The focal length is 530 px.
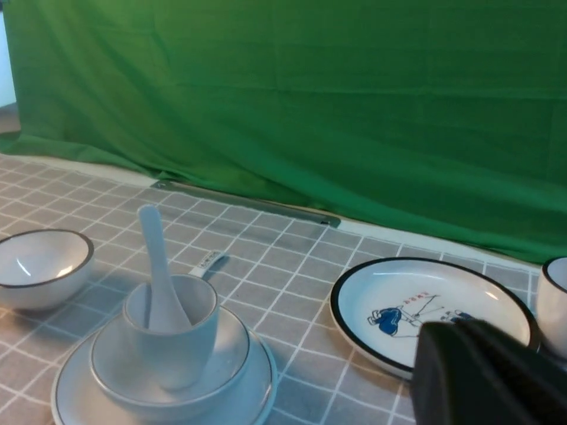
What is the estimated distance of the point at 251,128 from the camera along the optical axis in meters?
0.757

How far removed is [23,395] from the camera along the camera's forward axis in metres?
0.439

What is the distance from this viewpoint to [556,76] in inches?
23.04

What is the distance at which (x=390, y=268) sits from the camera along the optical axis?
595 mm

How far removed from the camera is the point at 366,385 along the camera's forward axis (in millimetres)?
465

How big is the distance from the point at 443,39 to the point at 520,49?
8.1 centimetres

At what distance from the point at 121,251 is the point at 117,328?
208mm

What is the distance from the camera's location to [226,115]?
0.765 metres

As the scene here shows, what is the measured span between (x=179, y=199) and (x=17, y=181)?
0.263m

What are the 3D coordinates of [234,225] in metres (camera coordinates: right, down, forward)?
(-0.065, 0.017, 0.706)

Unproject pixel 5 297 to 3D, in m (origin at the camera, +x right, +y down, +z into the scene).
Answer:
(-0.262, 0.080, 0.494)

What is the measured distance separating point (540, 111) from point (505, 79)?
5.1 cm

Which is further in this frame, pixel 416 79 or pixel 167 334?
pixel 416 79

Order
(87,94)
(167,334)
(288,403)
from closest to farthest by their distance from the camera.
1. (167,334)
2. (288,403)
3. (87,94)

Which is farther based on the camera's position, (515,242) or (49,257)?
(515,242)

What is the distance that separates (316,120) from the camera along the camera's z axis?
2.341 ft

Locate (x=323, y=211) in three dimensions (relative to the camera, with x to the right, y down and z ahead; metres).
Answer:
(0.056, -0.002, 0.746)

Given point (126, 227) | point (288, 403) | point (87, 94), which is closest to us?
point (288, 403)

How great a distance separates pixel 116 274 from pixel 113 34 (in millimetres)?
395

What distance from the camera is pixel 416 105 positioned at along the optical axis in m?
0.655

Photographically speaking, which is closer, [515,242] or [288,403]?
[288,403]

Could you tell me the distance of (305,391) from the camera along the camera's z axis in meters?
0.456

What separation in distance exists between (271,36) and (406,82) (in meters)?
0.184
